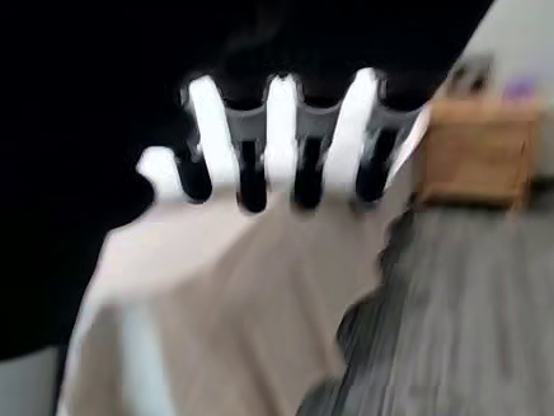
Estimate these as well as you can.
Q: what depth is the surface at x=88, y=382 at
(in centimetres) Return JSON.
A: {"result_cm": 35.9}
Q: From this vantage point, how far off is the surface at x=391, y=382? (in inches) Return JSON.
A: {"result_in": 32.5}
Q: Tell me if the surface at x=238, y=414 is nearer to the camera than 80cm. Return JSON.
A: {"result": true}
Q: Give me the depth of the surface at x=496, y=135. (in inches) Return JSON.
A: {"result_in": 57.3}
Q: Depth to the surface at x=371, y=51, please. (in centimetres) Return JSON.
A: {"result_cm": 7.7}
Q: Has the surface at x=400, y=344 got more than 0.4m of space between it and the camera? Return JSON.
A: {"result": true}
